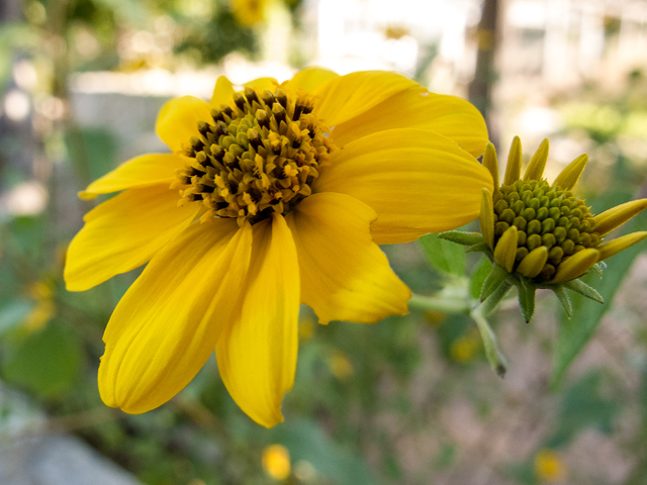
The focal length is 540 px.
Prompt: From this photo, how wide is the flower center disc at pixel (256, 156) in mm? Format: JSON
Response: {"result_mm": 20}

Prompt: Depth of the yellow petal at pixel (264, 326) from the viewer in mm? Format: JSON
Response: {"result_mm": 55}

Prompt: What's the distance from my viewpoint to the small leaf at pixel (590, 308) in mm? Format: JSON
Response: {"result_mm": 71}

